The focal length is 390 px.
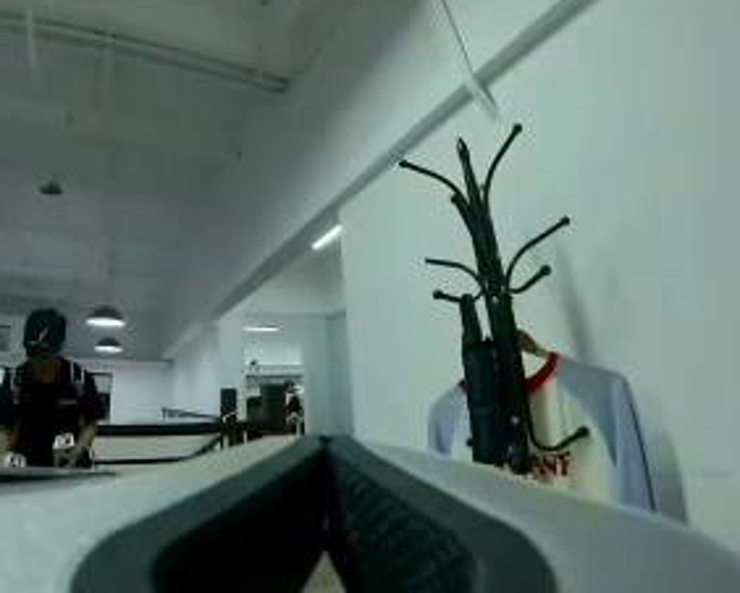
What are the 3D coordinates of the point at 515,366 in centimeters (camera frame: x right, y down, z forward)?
(30.3, 14.8, 81.7)

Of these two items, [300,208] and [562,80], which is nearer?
[562,80]

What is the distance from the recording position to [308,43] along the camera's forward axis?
240.6 cm

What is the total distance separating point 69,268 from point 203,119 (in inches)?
157.02

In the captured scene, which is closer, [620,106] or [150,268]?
[620,106]

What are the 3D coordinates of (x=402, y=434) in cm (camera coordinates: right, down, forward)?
(13.3, 54.7, 156.5)

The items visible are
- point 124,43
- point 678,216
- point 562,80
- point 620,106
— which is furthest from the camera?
point 124,43

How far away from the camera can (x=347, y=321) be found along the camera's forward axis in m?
1.976

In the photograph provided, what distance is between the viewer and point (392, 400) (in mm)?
1641

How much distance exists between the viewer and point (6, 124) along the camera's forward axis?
8.709ft

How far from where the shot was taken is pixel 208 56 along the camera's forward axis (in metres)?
2.385

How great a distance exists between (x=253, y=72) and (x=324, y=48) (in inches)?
25.59

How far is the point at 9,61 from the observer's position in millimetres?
2007

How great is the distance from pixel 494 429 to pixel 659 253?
56.2 centimetres

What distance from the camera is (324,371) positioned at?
4.894 meters

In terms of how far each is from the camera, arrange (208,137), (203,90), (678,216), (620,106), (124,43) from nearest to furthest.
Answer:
(678,216) < (620,106) < (124,43) < (203,90) < (208,137)

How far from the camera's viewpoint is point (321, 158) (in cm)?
225.3

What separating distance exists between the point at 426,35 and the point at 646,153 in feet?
3.603

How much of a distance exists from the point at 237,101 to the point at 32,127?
6.969ft

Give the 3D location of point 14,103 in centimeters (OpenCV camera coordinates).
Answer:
(-313.2, -160.6, 240.8)

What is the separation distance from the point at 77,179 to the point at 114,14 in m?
2.641

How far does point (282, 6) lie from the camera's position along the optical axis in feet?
7.082

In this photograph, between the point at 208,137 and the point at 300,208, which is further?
the point at 208,137
